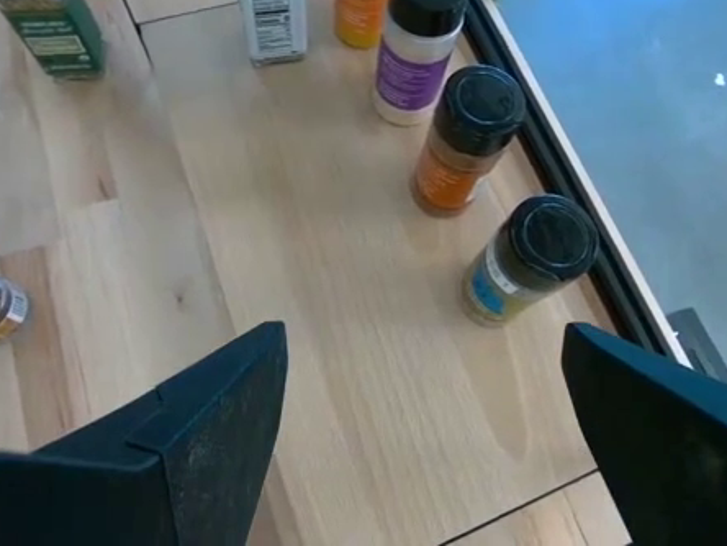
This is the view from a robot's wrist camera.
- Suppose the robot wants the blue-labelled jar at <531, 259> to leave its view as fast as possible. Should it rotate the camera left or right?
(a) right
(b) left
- (b)
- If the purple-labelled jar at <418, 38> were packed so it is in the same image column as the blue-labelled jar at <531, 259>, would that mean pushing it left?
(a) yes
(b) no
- (b)
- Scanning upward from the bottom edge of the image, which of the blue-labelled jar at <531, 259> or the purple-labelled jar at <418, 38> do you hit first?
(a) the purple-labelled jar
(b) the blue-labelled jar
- (b)
